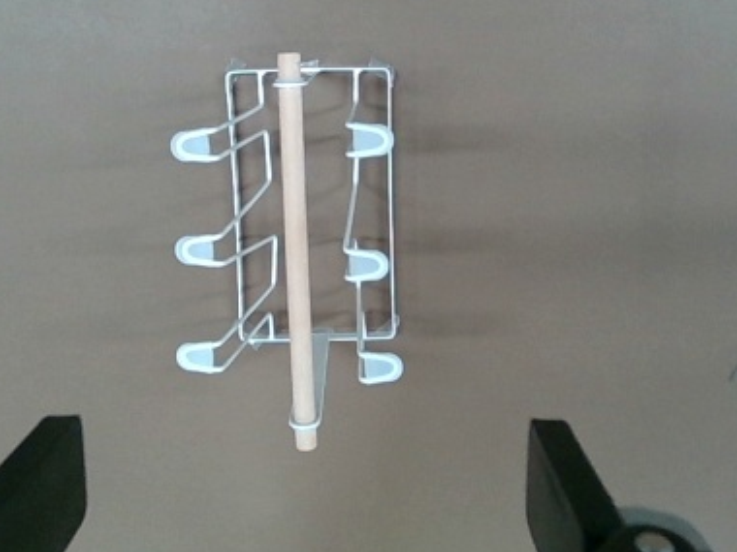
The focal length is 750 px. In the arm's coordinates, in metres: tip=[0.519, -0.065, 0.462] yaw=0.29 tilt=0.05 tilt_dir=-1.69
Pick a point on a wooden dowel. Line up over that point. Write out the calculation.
Wooden dowel: at (289, 61)
Going straight down, the gripper lands at: (351, 183)
Error right in the image ~ -0.031 m
Error up in the image ~ 0.096 m
Image right, in the arm's axes = (cos(yaw), sin(yaw)) = (cos(0.29), sin(0.29)) = (0.958, 0.286)
Image up, in the arm's axes = (-sin(yaw), cos(yaw)) = (-0.286, 0.958)
Move = error right * image right + error up * image up = -0.031 * (0.958, 0.286) + 0.096 * (-0.286, 0.958) = (-0.057, 0.083) m
New position = tip + move = (0.519, -0.065) + (-0.057, 0.083) = (0.462, 0.018) m
Distance to move = sqrt((-0.057)**2 + 0.083**2) = 0.101 m
Lined up already (within 0.02 m)? 0.101 >= 0.02, so no
